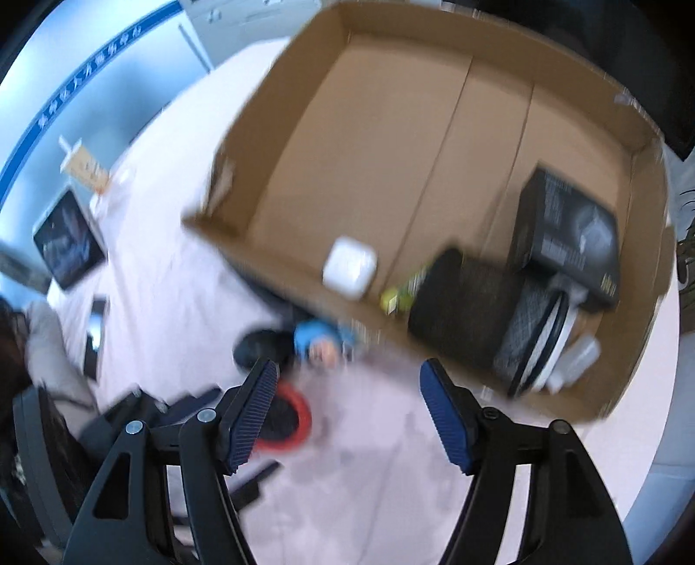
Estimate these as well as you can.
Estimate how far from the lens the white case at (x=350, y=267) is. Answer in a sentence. Its depth is about 0.224 meters.
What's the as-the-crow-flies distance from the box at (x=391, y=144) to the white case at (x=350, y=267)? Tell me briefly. 0.125 meters
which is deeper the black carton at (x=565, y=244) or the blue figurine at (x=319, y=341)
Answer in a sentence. The blue figurine, it's more distant.
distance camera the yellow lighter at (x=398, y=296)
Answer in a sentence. It's roughly 0.216 meters from the lens.
